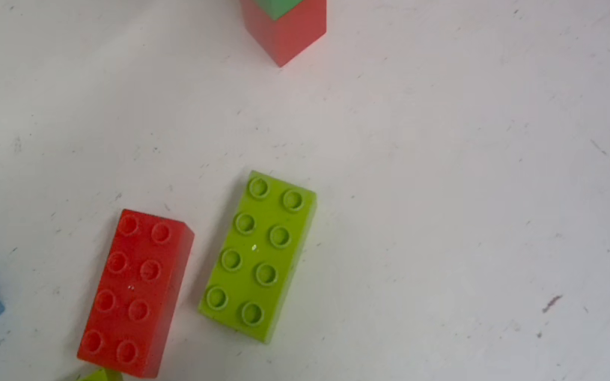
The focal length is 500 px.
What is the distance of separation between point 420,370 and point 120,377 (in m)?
0.129

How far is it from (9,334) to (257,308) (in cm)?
12.4

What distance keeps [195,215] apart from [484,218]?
13.3cm

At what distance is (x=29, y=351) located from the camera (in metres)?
0.227

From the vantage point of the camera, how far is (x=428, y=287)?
0.759ft

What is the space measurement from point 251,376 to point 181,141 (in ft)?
0.371

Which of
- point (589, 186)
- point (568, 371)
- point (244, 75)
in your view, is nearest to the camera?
point (568, 371)

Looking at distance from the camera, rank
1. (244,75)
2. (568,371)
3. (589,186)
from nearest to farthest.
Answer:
(568,371), (589,186), (244,75)

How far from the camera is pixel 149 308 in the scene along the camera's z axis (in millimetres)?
208

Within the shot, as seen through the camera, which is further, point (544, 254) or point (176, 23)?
point (176, 23)

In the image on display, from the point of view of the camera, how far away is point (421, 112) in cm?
25.7

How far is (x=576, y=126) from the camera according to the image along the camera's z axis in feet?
0.826

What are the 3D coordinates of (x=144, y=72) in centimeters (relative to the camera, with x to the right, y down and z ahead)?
(-9.1, -6.2, 27.0)

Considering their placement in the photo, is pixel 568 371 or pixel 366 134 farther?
pixel 366 134

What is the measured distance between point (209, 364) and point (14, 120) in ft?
0.548

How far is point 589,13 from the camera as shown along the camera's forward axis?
0.885ft

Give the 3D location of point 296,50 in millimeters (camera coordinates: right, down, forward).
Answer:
(-6, -69, 262)

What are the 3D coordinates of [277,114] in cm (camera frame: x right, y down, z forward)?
(-1.6, -3.7, 25.9)

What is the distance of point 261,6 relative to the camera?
0.232 meters

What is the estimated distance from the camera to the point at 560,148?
24.9cm

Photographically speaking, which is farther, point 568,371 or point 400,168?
point 400,168

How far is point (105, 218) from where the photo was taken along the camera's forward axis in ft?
0.805

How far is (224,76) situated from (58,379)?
161mm
